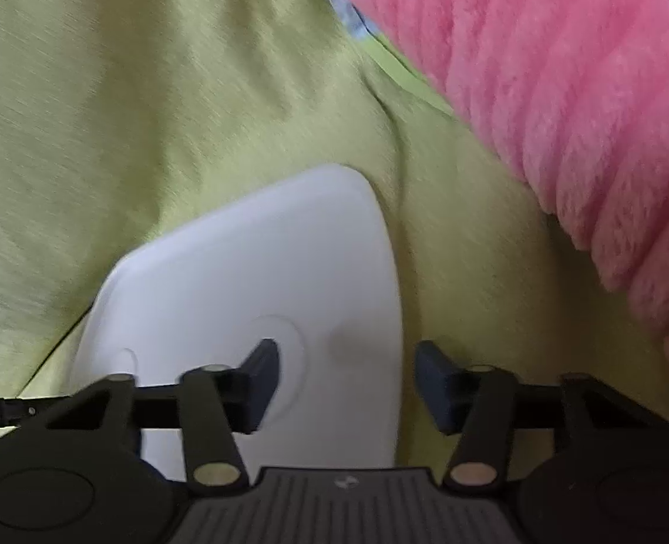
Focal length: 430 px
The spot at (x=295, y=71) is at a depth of 0.268 m.
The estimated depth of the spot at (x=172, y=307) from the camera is 0.269 m.
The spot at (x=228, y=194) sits 0.291 m from the camera.
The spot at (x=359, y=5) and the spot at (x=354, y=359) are 0.171 m apart.
